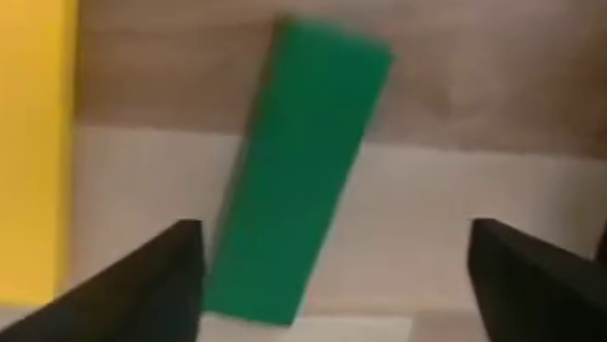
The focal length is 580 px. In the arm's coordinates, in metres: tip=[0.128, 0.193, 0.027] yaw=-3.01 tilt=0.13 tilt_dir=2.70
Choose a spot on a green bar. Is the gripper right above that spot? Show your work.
Green bar: at (299, 170)
Spot straight below the gripper: (323, 171)
Gap right in the picture ≈ -0.005 m
Gap up in the picture ≈ 0.001 m
Picture right, in the arm's axes = (cos(yaw), sin(yaw)) = (cos(-3.01), sin(-3.01)) = (-0.991, -0.131)
Picture up, in the arm's axes = (-sin(yaw), cos(yaw)) = (0.131, -0.991)
Move = gap right × picture right + gap up × picture up = -0.005 × (-0.991, -0.131) + 0.001 × (0.131, -0.991) = (0.005, 0.000) m
New position = tip + move = (0.128, 0.193) + (0.005, 0.000) = (0.133, 0.193) m
Distance to move = √(0.005² + 0.000²) = 0.005 m
Lined up (within 0.02 m)? 0.005 < 0.02, so yes
